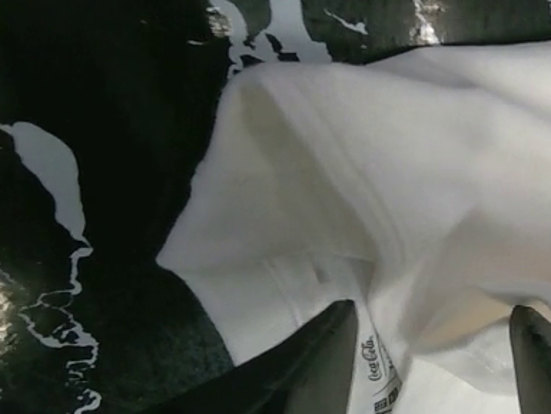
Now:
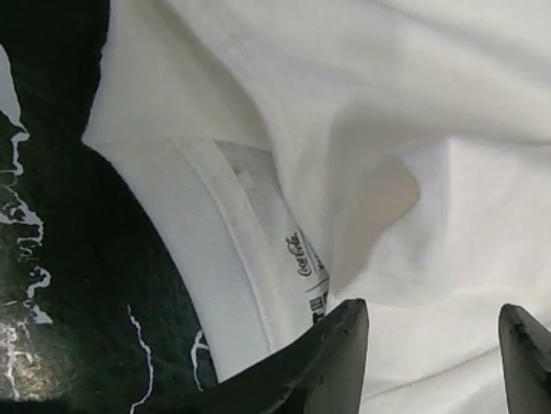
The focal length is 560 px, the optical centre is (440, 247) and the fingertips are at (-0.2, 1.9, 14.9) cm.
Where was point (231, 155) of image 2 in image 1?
[319, 264]
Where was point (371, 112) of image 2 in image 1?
[475, 214]
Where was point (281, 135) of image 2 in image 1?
[380, 247]
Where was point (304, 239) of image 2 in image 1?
[378, 343]
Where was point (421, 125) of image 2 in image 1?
[521, 223]
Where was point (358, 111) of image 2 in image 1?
[463, 214]
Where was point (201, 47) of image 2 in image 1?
[311, 161]
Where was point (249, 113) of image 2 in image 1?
[352, 226]
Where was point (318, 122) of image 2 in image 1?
[421, 231]
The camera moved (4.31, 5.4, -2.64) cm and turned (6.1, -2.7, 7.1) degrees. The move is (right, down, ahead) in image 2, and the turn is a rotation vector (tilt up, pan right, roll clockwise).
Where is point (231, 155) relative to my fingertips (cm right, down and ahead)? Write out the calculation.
In image 1: (319, 264)
Lens distortion: small
Corrected for the turn = (319, 264) rotated by (-6.1, 2.7, -7.1) degrees = (352, 337)
Disparity in y = 337 - 155 = 182 px
Pixels from centre = 337 - 247 = 90 px
Depth = (focal length * move down - pixels from centre * move ahead) / disparity = (560 * 5.4 - 90 * (-2.64)) / 182 = (3024 - (-237.6)) / 182 = 3261.6 / 182 = 17.9 cm
Right of the camera = (x - centre x) * depth / focal length = (231 - 440) * 17.9 / 560 = -6.7 cm
Down from the camera = (y - centre y) * depth / focal length = (155 - 247) * 17.9 / 560 = -2.9 cm
From the fingertips = (right, down, depth) - fingertips = (-6.7, -2.9, 17.9) - (-0.2, 1.9, 14.9) = (-6.5, -4.8, 3.0) cm
If I closed now, would that point be between the fingertips? no
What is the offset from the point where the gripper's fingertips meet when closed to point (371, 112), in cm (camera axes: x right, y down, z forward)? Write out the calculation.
In image 1: (475, 214)
Lens distortion: small
Corrected for the turn = (475, 214) rotated by (-6.1, 2.7, -7.1) degrees = (501, 268)
Disparity in y = 268 - 112 = 156 px
Pixels from centre = 268 - 247 = 21 px
Depth = (focal length * move down - pixels from centre * move ahead) / disparity = (560 * 5.4 - 21 * (-2.64)) / 156 = (3024 - (-55.44)) / 156 = 3079.44 / 156 = 19.7 cm
Right of the camera = (x - centre x) * depth / focal length = (371 - 440) * 19.7 / 560 = -2.4 cm
Down from the camera = (y - centre y) * depth / focal length = (112 - 247) * 19.7 / 560 = -4.7 cm
From the fingertips = (right, down, depth) - fingertips = (-2.4, -4.7, 19.7) - (-0.2, 1.9, 14.9) = (-2.2, -6.6, 4.8) cm
If I closed now, would that point be between the fingertips? no
